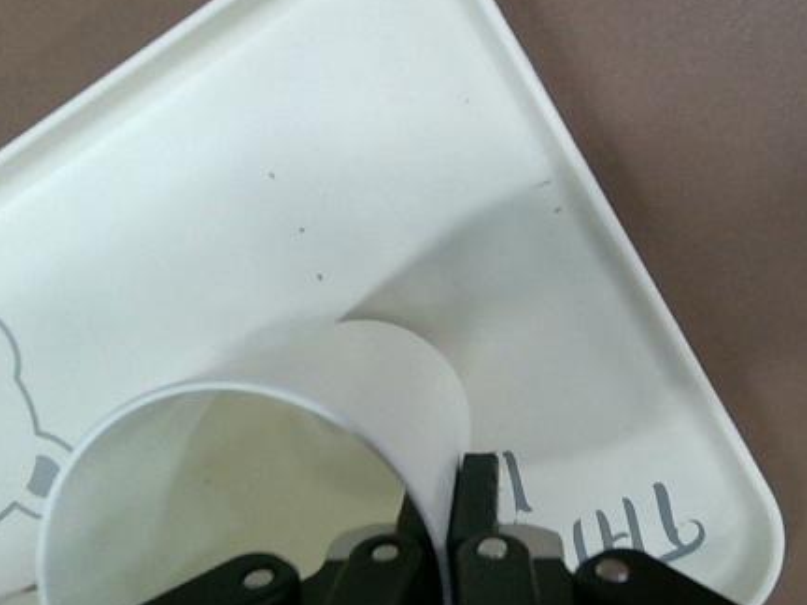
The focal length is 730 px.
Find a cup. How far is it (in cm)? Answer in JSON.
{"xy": [297, 445], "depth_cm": 20.7}
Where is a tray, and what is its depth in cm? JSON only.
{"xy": [342, 146], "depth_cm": 20.0}
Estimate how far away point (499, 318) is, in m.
0.205
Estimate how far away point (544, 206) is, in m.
0.196
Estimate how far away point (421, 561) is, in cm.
11.7
